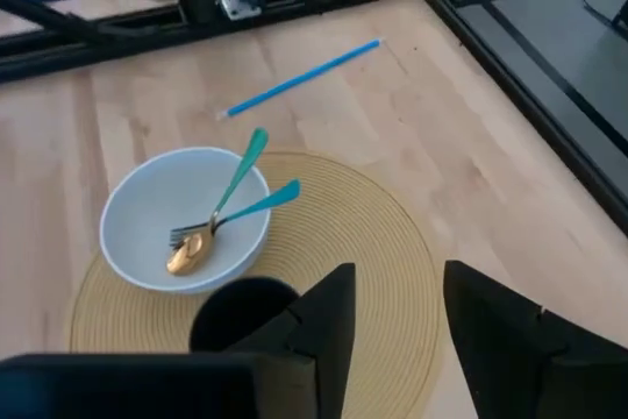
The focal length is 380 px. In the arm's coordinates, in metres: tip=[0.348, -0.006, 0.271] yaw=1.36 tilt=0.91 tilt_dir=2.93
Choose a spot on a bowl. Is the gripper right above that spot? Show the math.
Bowl: pixel (165, 197)
Going straight down, the gripper lands at: (373, 386)
Offset right in the image ≈ -0.214 m
Offset up in the image ≈ 0.169 m
Image right, in the arm's axes = (cos(yaw), sin(yaw)) = (cos(1.36), sin(1.36)) = (0.209, 0.978)
Image up, in the arm's axes = (-sin(yaw), cos(yaw)) = (-0.978, 0.209)
Move = offset right * image right + offset up * image up = -0.214 * (0.209, 0.978) + 0.169 * (-0.978, 0.209) = (-0.210, -0.174) m
Target = tip + move = (0.348, -0.006) + (-0.210, -0.174) = (0.138, -0.180) m
Distance to move = sqrt((-0.210)^2 + (-0.174)^2) = 0.273 m
Lined up (within 0.02 m)? 0.273 >= 0.02, so no
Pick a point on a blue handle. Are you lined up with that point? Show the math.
Blue handle: pixel (284, 196)
Going straight down, the gripper lands at: (373, 386)
Offset right in the image ≈ -0.081 m
Offset up in the image ≈ 0.144 m
Image right, in the arm's axes = (cos(yaw), sin(yaw)) = (cos(1.36), sin(1.36)) = (0.209, 0.978)
Image up, in the arm's axes = (-sin(yaw), cos(yaw)) = (-0.978, 0.209)
Move = offset right * image right + offset up * image up = -0.081 * (0.209, 0.978) + 0.144 * (-0.978, 0.209) = (-0.158, -0.049) m
Target = tip + move = (0.348, -0.006) + (-0.158, -0.049) = (0.190, -0.055) m
Distance to move = sqrt((-0.158)^2 + (-0.049)^2) = 0.165 m
Lined up (within 0.02 m)? 0.165 >= 0.02, so no
